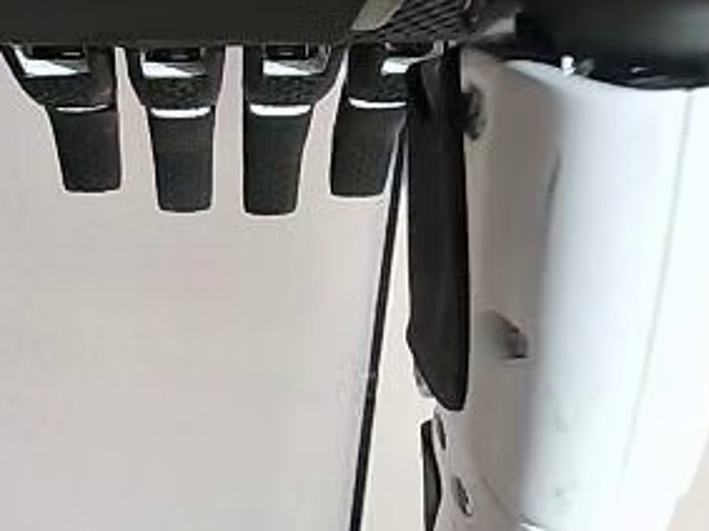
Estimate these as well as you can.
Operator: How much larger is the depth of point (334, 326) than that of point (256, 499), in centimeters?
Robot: 22 centimeters
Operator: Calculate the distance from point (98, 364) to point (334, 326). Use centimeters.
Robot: 66 centimeters
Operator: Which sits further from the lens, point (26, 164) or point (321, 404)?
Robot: point (321, 404)
